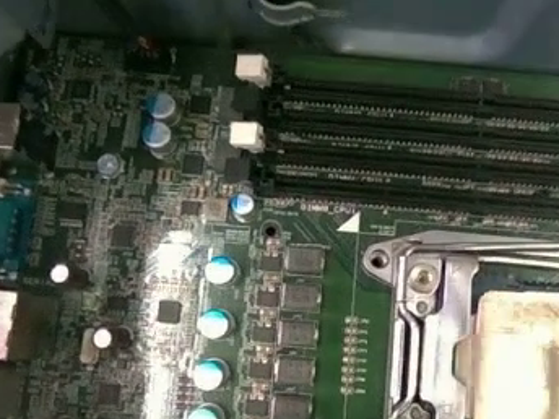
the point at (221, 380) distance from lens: 175 mm.
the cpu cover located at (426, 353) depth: 176 mm.
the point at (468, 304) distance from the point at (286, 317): 51 mm.
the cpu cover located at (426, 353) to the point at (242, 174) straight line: 70 mm.
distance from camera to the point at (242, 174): 174 mm.
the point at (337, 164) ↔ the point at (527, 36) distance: 66 mm.
